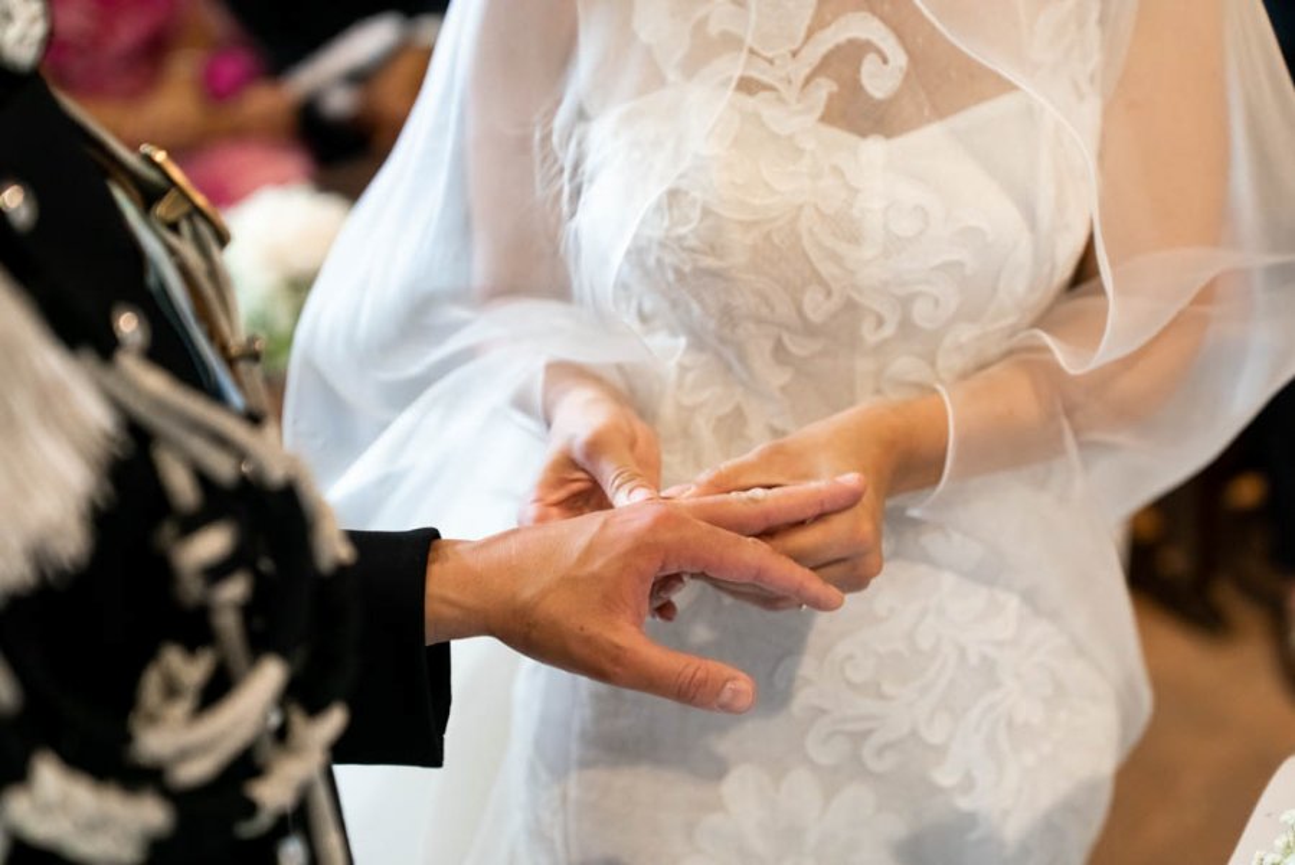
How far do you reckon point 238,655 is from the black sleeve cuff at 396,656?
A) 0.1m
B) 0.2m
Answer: B)
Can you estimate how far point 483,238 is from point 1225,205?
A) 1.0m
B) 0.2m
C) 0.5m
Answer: C)
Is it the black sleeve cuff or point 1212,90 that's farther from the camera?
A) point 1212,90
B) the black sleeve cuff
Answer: A)
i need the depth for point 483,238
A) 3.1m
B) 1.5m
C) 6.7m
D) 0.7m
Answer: B)
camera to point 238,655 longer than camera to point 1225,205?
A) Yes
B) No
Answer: B)
